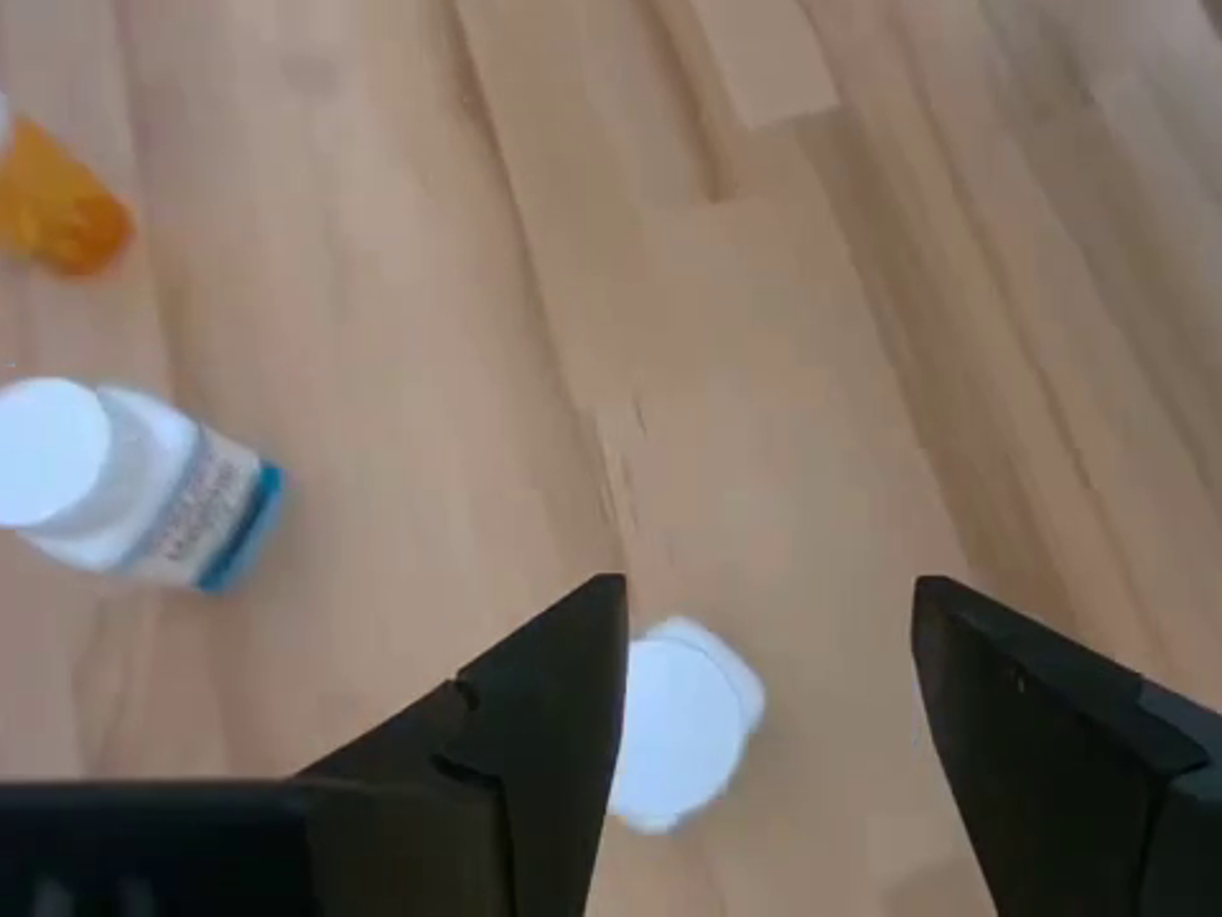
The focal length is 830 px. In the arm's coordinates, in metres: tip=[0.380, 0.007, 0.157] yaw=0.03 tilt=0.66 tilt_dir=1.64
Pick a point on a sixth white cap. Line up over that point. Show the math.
Sixth white cap: at (670, 727)
Going straight down, the gripper lands at: (747, 669)
Gap right in the image ≈ -0.020 m
Gap up in the image ≈ -0.016 m
Image right, in the arm's axes = (cos(yaw), sin(yaw)) = (cos(0.03), sin(0.03)) = (1.000, 0.030)
Image up, in the arm's axes = (-sin(yaw), cos(yaw)) = (-0.030, 1.000)
Move = gap right × image right + gap up × image up = -0.020 × (1.000, 0.030) + (-0.016) × (-0.030, 1.000) = (-0.020, -0.017) m
Target = tip + move = (0.380, 0.007) + (-0.020, -0.017) = (0.360, -0.010) m
Length of the move = √((-0.020)² + (-0.017)²) = 0.026 m
Lined up already (within 0.02 m)? 0.026 ≥ 0.02, so no
